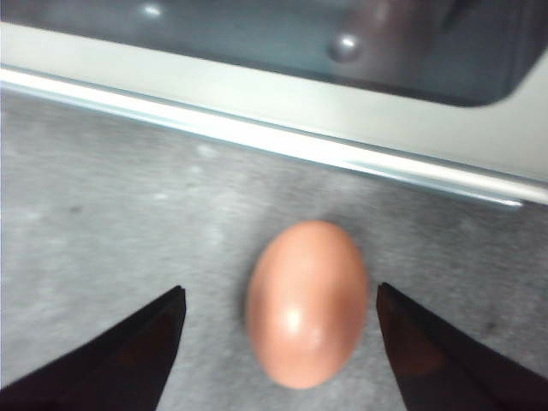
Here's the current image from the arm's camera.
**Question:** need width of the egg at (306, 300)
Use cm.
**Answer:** The width across the egg at (306, 300) works out to 4.5 centimeters.

